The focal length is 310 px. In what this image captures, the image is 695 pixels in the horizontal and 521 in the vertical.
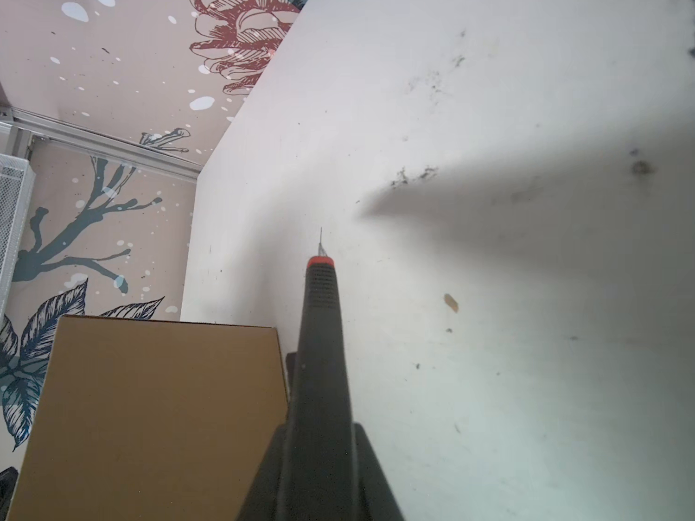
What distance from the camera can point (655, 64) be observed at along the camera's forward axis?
10.6 centimetres

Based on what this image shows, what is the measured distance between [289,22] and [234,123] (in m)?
0.18

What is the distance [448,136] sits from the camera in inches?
6.51

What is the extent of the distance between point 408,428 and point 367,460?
103 millimetres

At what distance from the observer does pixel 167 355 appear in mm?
223

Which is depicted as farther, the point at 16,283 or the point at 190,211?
the point at 190,211

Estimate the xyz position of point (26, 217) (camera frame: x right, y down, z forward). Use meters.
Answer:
(-0.690, -0.086, 0.607)

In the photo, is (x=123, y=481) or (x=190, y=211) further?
(x=190, y=211)

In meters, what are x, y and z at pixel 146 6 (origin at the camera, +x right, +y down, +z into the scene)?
(-0.270, -0.319, 0.394)

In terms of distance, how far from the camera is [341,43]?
266 mm

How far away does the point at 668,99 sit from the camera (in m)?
0.10

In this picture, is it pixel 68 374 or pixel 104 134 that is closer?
pixel 68 374

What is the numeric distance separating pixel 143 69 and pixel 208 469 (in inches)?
22.95

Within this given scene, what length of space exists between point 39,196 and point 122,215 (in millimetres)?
158

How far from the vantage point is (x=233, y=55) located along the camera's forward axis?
0.46 metres

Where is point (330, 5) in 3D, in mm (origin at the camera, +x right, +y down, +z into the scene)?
(-17, -224, 292)

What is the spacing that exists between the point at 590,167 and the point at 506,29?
0.246 ft

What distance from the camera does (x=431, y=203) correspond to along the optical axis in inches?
6.60

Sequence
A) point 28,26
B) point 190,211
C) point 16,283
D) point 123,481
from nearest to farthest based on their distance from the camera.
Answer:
point 123,481 → point 28,26 → point 16,283 → point 190,211

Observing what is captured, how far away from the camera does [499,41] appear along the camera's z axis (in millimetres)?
150

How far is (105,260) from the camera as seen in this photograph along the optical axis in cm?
68.6

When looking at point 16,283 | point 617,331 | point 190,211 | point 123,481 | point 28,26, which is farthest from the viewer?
point 190,211

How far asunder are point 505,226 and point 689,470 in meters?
0.08
